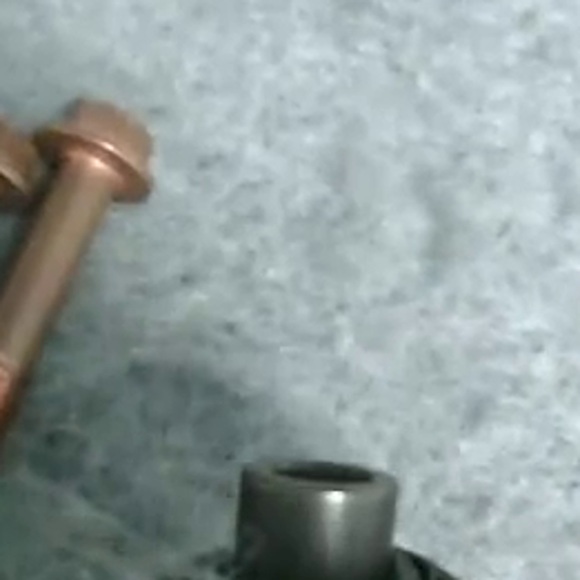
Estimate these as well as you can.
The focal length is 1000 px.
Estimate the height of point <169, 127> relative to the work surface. About 0 mm.
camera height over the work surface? About 153 mm.
